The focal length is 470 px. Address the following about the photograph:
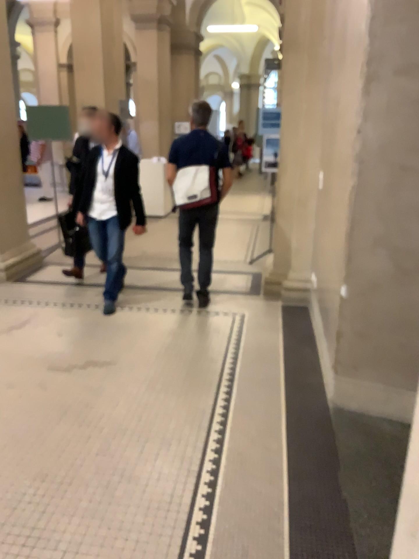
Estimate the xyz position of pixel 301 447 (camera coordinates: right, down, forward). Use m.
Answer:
(0.47, 0.87, 2.42)

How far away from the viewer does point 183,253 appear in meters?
4.34

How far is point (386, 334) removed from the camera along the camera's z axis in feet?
8.43

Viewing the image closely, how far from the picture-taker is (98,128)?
3.99m

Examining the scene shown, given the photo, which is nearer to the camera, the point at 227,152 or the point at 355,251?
the point at 355,251

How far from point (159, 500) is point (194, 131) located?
2945mm

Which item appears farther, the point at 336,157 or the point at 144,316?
the point at 144,316

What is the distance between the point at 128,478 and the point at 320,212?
2.63m

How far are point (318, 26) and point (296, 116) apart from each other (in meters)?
0.74

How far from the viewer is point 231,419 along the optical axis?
2.67m

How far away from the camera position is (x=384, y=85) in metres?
2.26

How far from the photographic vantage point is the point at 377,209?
242cm

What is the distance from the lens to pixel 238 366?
10.7 ft

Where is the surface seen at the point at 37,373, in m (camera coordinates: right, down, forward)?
(-1.16, 0.64, 3.14)

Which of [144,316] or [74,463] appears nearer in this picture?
[74,463]

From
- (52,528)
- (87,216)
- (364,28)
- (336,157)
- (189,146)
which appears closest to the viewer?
(52,528)

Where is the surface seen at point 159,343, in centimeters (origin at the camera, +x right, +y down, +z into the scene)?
(-39, 50, 361)

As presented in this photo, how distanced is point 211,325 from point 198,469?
178 cm

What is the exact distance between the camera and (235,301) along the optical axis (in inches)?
178

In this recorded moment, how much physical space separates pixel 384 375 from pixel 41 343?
8.08ft

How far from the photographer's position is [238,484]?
7.09 ft

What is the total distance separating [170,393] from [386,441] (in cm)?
127

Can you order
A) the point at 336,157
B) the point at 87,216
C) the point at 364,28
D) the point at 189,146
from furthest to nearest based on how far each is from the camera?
the point at 87,216, the point at 189,146, the point at 336,157, the point at 364,28
